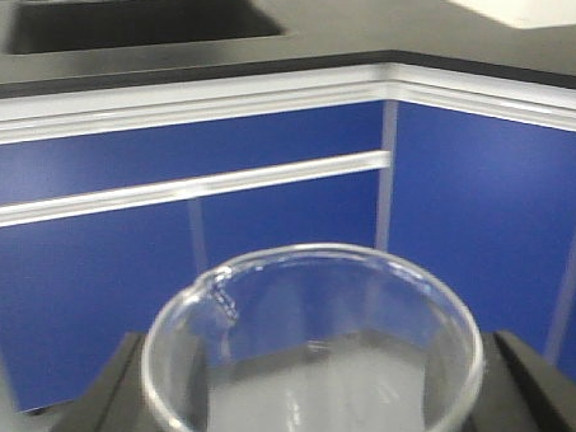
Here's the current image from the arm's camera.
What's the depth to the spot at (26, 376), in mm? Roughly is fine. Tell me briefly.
The distance between the lens and the spot at (26, 376) is 1208 mm.
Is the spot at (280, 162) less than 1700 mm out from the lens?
yes
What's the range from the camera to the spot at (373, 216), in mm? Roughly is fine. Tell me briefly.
In this image, the depth of the spot at (373, 216) is roughly 1281 mm.
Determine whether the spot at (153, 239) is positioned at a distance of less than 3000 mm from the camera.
yes
